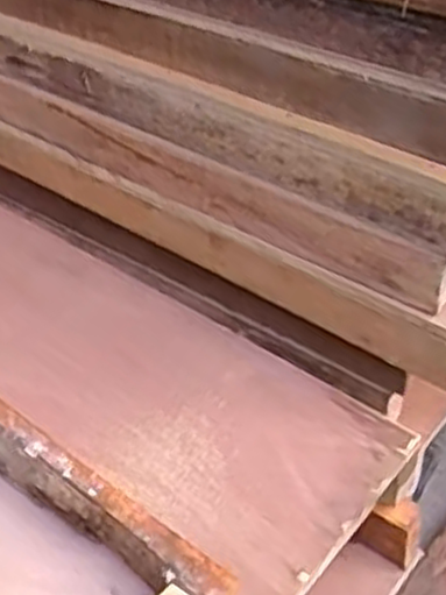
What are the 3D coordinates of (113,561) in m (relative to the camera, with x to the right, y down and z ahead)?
(-0.088, 0.208, 0.689)

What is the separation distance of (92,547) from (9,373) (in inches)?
9.32

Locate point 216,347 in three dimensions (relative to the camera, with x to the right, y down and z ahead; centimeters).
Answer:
(-0.8, 5.2, 90.5)

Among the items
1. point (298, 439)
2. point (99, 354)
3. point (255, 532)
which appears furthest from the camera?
point (99, 354)

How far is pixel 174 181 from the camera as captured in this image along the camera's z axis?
90.9 cm

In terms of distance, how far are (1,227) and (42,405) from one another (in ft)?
1.226

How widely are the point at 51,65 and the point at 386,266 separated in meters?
0.460

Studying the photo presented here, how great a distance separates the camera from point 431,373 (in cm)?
80.9

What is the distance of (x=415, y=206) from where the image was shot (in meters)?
0.724

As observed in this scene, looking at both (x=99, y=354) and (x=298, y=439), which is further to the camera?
(x=99, y=354)

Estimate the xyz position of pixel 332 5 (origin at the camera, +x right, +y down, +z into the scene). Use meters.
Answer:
(0.098, -0.260, 0.723)

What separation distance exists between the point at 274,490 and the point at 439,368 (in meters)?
0.192

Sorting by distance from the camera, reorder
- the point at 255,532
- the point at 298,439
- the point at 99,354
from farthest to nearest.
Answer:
the point at 99,354 > the point at 298,439 > the point at 255,532

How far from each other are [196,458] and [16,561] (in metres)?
0.187

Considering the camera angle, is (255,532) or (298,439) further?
(298,439)

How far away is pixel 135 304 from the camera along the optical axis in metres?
0.966

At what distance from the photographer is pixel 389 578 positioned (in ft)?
2.833

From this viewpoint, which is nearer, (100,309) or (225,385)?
(225,385)

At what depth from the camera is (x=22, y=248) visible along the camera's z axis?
3.553 ft

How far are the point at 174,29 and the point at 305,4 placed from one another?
15.9cm

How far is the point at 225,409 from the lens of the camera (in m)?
0.842

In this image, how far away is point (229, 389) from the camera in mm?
858

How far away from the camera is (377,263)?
0.788 metres
